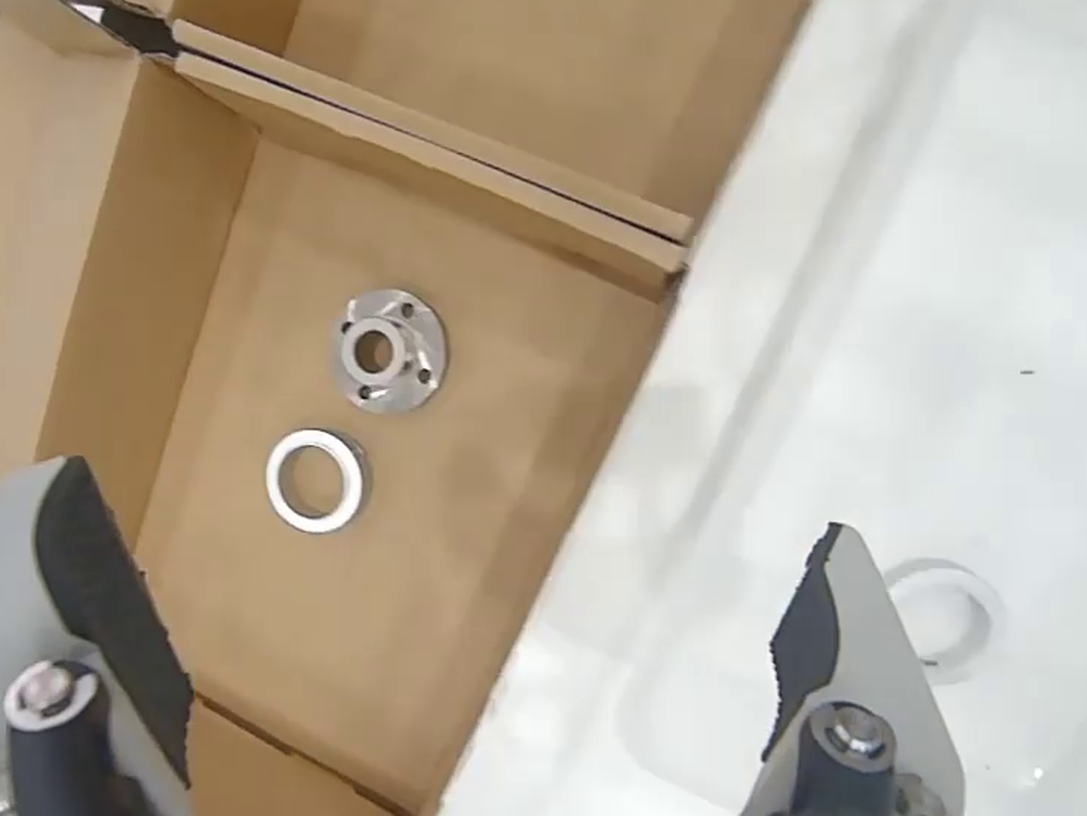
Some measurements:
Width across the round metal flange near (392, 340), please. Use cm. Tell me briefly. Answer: The round metal flange near (392, 340) is approximately 5.0 cm in width.
